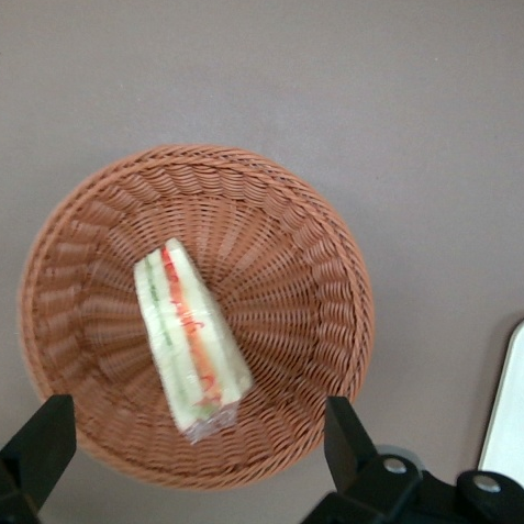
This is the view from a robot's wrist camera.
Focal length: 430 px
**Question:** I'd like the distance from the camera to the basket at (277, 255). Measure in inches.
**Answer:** 14.9 inches

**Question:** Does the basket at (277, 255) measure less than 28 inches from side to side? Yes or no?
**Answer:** yes

